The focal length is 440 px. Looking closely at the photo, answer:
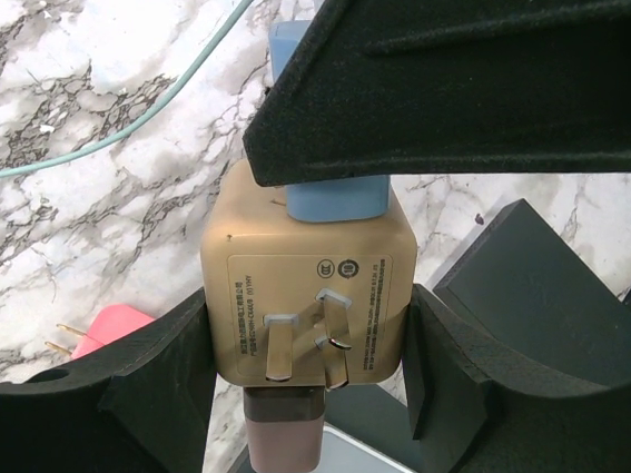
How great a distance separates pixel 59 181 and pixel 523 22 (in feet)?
0.99

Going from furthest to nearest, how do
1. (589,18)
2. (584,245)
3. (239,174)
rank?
(584,245), (239,174), (589,18)

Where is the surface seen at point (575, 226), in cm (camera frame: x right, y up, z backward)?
(22.4, 0.9, -36.4)

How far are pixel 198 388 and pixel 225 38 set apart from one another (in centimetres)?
29.5

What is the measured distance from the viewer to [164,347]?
0.305 feet

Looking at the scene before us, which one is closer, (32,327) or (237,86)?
(32,327)

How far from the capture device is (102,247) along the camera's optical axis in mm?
287

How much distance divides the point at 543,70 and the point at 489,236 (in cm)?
26.5

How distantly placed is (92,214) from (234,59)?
0.501 ft

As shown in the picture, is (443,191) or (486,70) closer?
(486,70)

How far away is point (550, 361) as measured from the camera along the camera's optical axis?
30.4cm

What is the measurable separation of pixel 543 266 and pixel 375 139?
28.8 centimetres

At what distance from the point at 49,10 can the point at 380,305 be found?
0.34m

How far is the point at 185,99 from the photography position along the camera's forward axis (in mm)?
320

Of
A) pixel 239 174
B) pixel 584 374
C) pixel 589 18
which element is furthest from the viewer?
pixel 584 374

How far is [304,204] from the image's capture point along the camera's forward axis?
0.10 metres

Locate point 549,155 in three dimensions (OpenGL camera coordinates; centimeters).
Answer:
(3.9, 1.4, -7.1)

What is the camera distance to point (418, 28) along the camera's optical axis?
0.239 ft

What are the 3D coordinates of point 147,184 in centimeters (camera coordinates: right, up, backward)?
(-11.4, 3.6, -30.2)

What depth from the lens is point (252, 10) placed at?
13.66 inches

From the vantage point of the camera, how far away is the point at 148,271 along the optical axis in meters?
0.29

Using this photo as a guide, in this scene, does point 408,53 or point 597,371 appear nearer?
point 408,53

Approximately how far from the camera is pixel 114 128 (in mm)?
306
